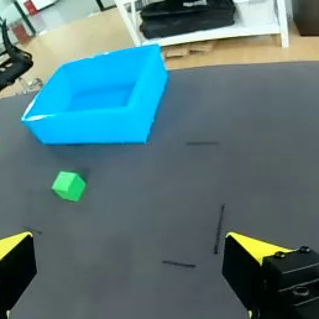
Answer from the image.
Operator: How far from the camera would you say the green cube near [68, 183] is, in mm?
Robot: 352mm.
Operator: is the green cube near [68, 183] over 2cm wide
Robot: Yes.
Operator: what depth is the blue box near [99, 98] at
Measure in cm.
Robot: 51.1cm.
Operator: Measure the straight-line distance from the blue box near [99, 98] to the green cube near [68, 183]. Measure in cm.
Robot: 21.8cm.
